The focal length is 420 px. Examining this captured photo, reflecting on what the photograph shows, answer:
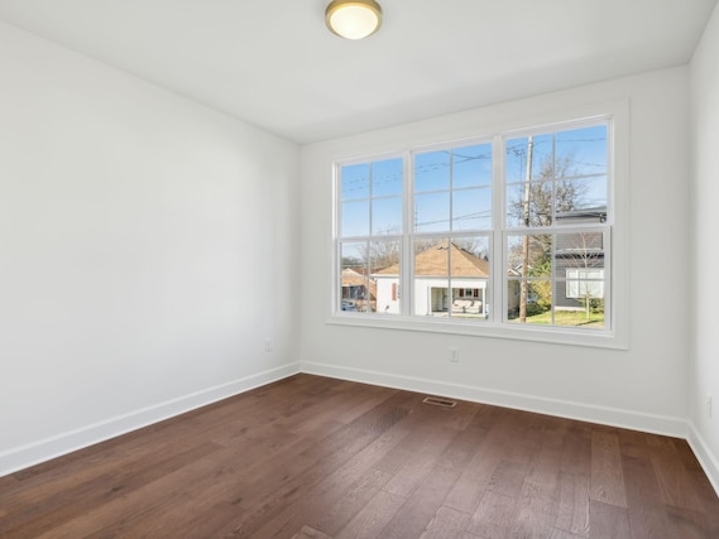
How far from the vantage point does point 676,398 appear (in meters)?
3.04

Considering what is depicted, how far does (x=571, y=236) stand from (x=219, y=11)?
3037mm

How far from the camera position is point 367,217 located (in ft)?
15.0

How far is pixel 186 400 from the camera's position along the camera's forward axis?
3496 mm

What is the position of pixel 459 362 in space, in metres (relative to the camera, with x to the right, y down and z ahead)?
(0.92, 0.87, 3.88)

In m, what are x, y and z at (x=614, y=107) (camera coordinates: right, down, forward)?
(1.95, -1.24, 3.23)

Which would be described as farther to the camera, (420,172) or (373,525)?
(420,172)

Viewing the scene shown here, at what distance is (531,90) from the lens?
11.2ft

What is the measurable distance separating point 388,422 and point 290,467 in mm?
999

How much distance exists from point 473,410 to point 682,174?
7.74 feet

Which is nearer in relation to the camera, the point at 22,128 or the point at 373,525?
the point at 373,525

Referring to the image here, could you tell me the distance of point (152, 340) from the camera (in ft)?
10.7

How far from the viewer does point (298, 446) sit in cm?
283

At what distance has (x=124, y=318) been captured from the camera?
10.0 ft

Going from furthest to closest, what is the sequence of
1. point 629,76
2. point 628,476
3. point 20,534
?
1. point 629,76
2. point 628,476
3. point 20,534

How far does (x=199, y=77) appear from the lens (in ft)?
10.3

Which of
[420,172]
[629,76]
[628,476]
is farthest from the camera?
[420,172]

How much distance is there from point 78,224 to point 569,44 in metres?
3.46

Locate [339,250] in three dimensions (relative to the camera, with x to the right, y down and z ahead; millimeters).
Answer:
(-233, -215, 4731)

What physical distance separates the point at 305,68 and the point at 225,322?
231cm

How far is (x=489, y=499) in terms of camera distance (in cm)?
222

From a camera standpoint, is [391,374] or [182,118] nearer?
[182,118]

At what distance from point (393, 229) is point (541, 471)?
2595 mm
